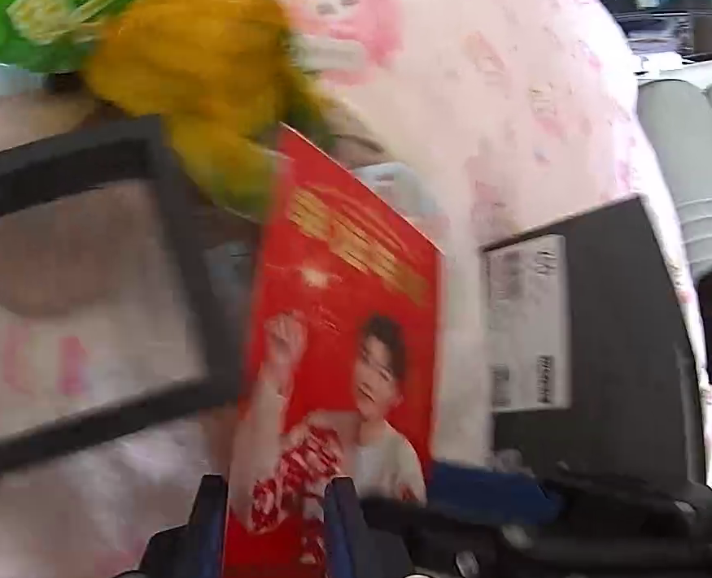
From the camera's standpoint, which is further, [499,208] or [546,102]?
[546,102]

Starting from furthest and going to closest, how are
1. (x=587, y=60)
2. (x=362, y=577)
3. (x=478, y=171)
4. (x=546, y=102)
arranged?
(x=587, y=60) > (x=546, y=102) > (x=478, y=171) > (x=362, y=577)

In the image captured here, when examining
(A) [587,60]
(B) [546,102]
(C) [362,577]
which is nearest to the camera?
(C) [362,577]

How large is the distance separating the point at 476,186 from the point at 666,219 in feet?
2.33

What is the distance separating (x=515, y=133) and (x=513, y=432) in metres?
0.25

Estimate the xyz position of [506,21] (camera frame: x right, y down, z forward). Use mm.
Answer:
(196, -334, 540)

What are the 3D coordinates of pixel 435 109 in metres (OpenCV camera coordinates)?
(0.048, -0.104, 0.274)

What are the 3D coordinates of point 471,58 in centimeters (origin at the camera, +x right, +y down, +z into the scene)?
(9.7, -18.5, 36.5)

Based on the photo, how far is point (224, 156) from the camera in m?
0.14

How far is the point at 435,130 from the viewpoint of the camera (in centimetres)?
26.7

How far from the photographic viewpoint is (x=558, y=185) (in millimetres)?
448

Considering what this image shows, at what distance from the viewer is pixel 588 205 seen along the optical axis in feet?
1.73

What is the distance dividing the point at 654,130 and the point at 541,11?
0.56 meters

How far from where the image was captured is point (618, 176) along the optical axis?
2.222 ft

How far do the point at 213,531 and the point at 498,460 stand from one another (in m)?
0.19

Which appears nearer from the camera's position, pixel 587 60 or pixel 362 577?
pixel 362 577

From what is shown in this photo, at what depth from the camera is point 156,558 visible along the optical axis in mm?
78

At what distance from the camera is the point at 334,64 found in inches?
8.32

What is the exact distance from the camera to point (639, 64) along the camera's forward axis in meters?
1.20

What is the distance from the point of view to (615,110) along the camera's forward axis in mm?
786

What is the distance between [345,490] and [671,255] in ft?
2.72

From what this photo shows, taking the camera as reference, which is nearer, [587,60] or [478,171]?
[478,171]

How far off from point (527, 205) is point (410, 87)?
0.14 metres
